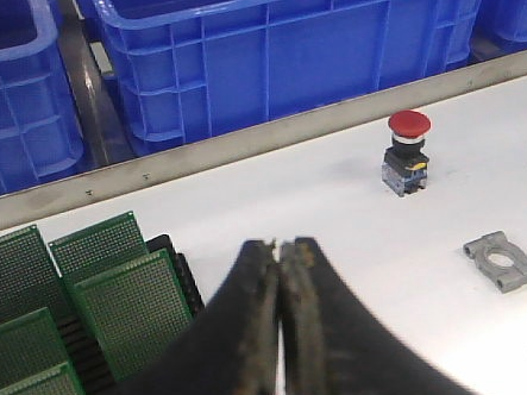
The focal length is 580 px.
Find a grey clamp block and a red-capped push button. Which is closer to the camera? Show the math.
Grey clamp block: at (509, 269), depth ≈ 47.0 cm
Red-capped push button: at (412, 124), depth ≈ 52.6 cm
Compare the depths: 47.0 < 52.6
Closer: grey clamp block
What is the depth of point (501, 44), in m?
0.707
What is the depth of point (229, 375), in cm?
6.7
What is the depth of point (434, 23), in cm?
61.5
